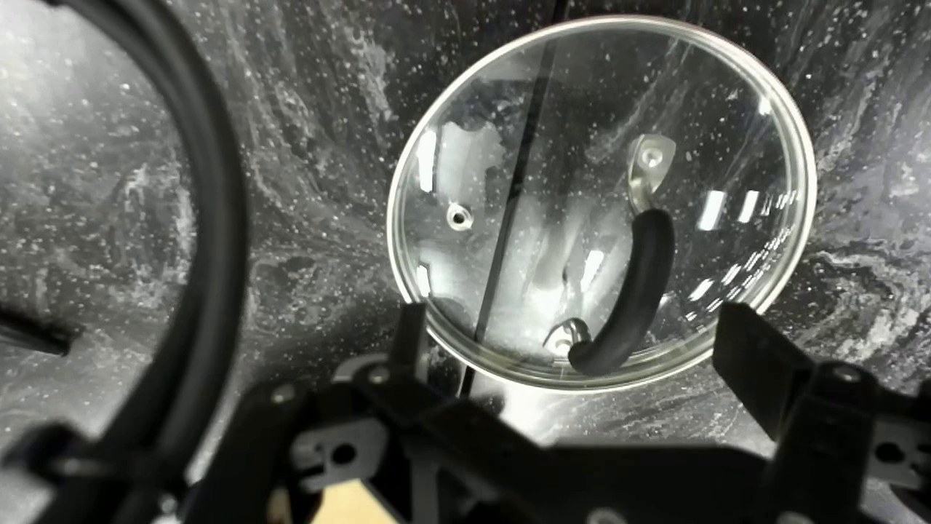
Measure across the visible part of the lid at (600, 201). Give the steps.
Actual span ≈ 17.1 cm
Edge pixels: (435, 338), (764, 67)
Span in pixels = √((764 − 435)² + (338 − 67)²) = 426 px
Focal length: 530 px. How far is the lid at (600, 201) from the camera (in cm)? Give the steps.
Depth = focal length × actual span / span in pixels = 530 × 17.1 / 426 = 21.3 cm
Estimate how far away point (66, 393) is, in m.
0.281
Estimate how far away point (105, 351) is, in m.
0.266
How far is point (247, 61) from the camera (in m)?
0.194
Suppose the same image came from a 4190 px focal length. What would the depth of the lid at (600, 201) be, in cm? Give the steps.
Depth = focal length × actual span / span in pixels = 4190 × 17.1 / 426 = 168.2 cm
